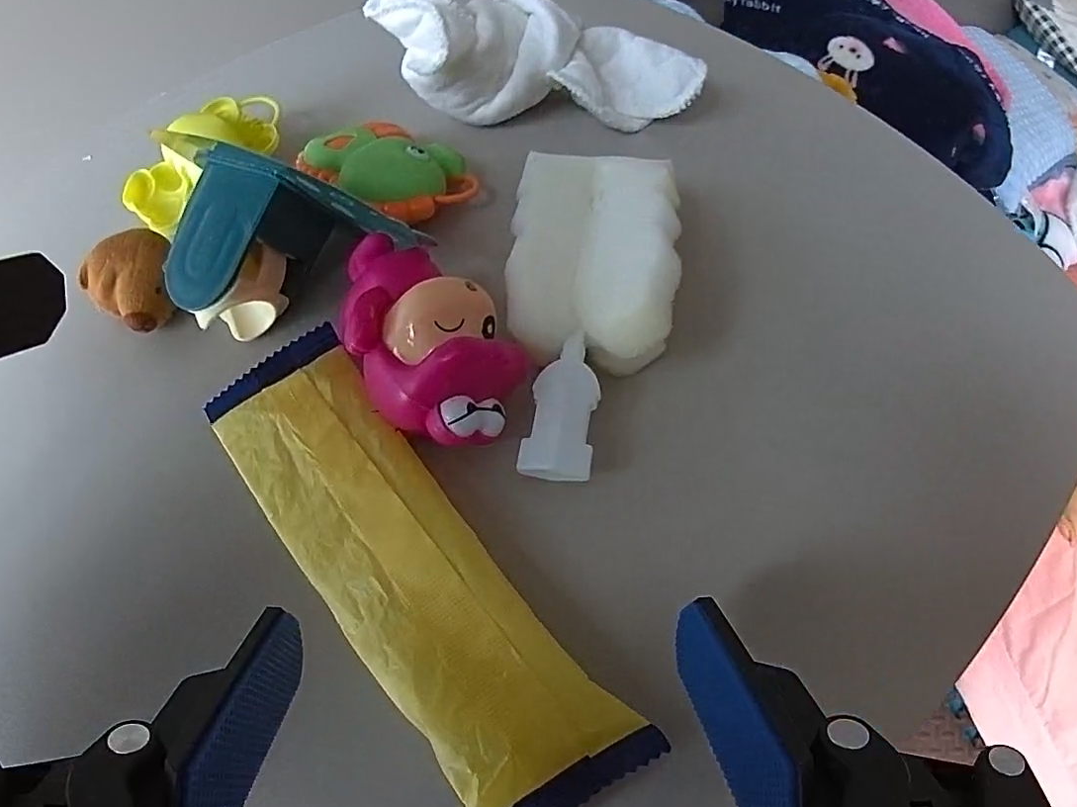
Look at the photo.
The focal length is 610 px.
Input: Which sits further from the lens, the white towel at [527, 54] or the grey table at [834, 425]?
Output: The farther one is the white towel.
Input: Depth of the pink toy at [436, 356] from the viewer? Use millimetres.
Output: I'd estimate 135 millimetres.
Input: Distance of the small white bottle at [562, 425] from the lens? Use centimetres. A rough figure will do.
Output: 15 centimetres, roughly.
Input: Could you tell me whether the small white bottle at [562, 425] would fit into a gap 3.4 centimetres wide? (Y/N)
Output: Y
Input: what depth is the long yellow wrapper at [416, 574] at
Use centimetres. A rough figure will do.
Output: 13 centimetres from the camera.
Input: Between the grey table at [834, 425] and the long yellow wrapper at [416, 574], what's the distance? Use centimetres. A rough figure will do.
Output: About 12 centimetres, straight-line.
